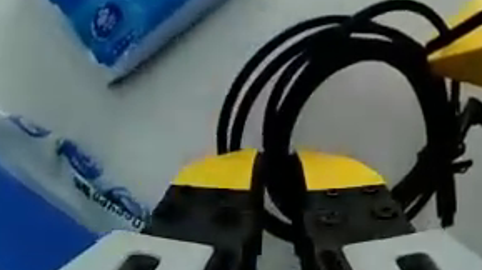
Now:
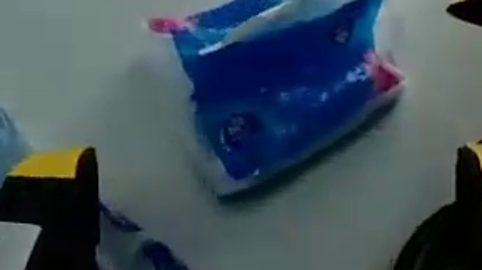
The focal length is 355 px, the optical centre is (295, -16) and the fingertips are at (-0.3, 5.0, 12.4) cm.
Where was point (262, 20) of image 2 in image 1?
out of view
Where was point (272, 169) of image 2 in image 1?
[145, 48]
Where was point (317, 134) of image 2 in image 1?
[176, 6]
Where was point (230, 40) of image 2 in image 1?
out of view
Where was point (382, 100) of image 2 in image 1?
out of view
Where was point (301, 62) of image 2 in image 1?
out of view
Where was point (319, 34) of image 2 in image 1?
out of view
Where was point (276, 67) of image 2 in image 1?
out of view
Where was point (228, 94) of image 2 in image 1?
out of view
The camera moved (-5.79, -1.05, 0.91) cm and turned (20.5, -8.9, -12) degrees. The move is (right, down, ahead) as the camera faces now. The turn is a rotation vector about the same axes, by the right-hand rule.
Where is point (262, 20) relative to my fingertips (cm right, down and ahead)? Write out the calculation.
Same point in image 1: out of view, so can't triangulate
Depth by eye ≈ 15.8 cm
Right of the camera = (x - centre x) × depth / focal length = (262 - 295) × 15.8 / 355 = -1.5 cm
Down from the camera = (y - centre y) × depth / focal length = (20 - (-16)) × 15.8 / 355 = 1.6 cm
From the fingertips = (right, down, depth) - fingertips = (-1.5, 1.6, 15.8) - (-0.3, 5.0, 12.4) = (-1.2, -3.4, 3.4) cm
Between the fingers? no
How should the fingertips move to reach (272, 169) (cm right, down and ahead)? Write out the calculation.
Same point in image 1: (145, 48)
Lens distortion: too large to triangulate
Depth by eye ≈ 15.5 cm
Right of the camera ≈ -1.1 cm
Down from the camera ≈ 8.9 cm
From the fingertips = (right, down, depth) - fingertips = (-1.1, 8.9, 15.5) - (-0.3, 5.0, 12.4) = (-0.8, 3.9, 3.1) cm
Between the fingers? no
